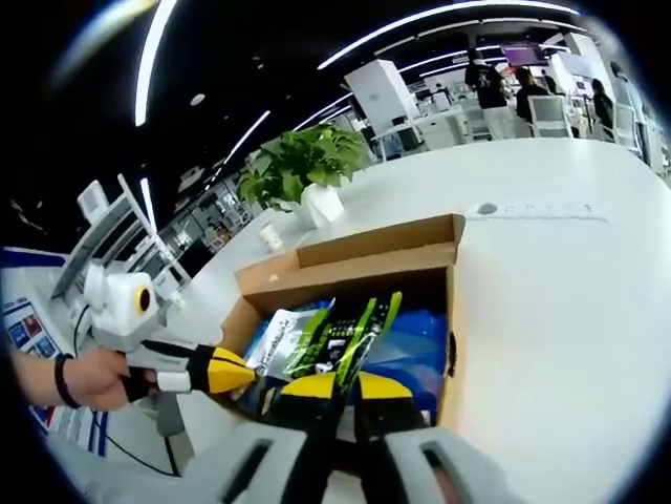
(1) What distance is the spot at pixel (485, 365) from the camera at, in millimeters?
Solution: about 159 mm
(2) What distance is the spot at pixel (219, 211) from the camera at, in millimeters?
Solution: about 5427 mm
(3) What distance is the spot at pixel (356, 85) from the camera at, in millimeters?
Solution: about 4020 mm
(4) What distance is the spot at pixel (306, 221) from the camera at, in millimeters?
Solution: about 653 mm
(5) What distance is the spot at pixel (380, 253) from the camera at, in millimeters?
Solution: about 345 mm
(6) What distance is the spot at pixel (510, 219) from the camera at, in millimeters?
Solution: about 277 mm
